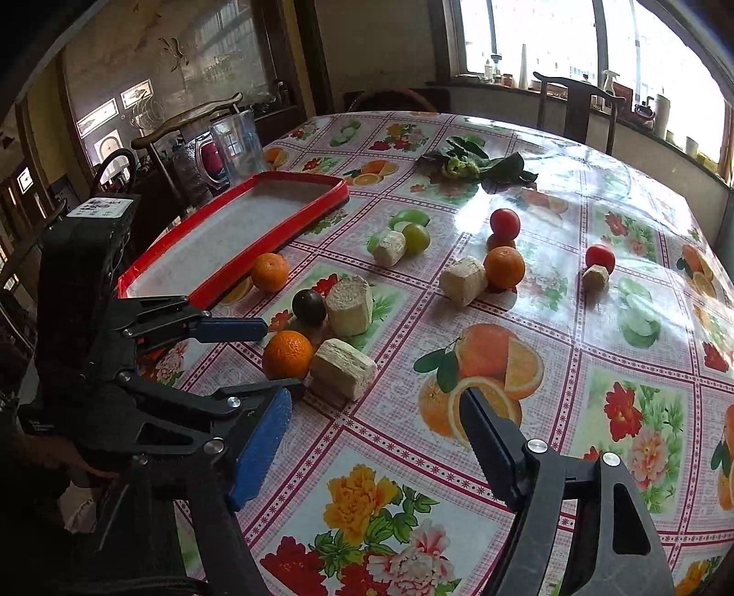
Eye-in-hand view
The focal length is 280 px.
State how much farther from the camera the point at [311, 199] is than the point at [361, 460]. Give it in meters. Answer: 0.208
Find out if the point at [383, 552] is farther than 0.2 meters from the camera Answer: no
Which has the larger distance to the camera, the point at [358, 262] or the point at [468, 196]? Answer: point at [468, 196]
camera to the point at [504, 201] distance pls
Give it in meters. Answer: 0.299
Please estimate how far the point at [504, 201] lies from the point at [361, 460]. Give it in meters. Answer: 0.317
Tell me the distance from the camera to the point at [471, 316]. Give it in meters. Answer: 0.199
